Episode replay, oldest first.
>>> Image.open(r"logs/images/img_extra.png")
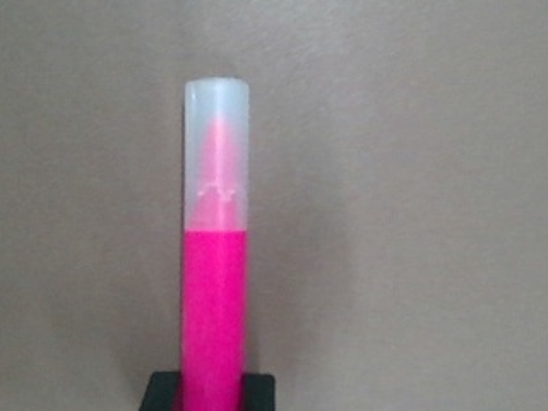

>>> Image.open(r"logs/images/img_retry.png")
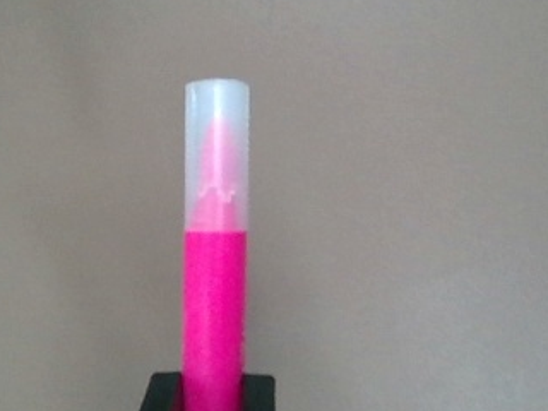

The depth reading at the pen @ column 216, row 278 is 14.7 cm.
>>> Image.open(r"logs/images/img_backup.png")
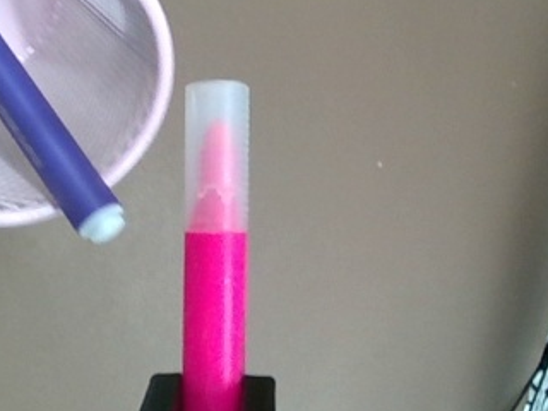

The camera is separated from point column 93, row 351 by 39.5 cm.
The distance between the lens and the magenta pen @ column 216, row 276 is 14.7 cm.
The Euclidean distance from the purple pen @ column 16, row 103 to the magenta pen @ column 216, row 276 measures 9.8 cm.
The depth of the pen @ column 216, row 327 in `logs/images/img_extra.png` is 15.1 cm.
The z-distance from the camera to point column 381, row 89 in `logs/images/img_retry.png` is 34.4 cm.
